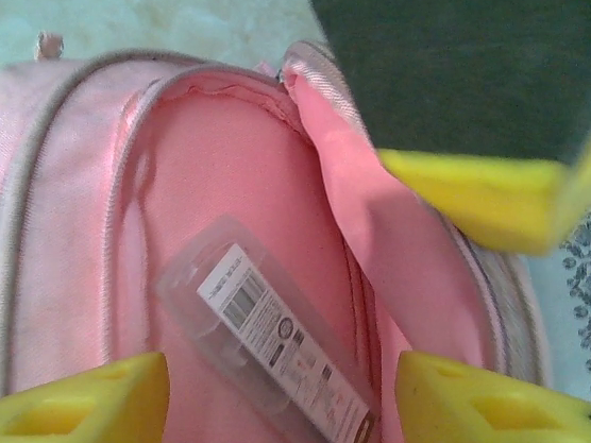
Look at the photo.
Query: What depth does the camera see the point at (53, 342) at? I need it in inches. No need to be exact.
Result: The point at (53, 342) sits about 5 inches away.
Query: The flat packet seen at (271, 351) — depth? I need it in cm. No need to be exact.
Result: That's 16 centimetres.
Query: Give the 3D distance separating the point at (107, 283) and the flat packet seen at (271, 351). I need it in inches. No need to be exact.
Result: approx 3 inches
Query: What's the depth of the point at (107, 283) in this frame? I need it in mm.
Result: The depth is 130 millimetres.
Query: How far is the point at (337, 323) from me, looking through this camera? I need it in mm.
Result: The camera is 188 millimetres from the point at (337, 323).
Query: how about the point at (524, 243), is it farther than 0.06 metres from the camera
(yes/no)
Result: Yes
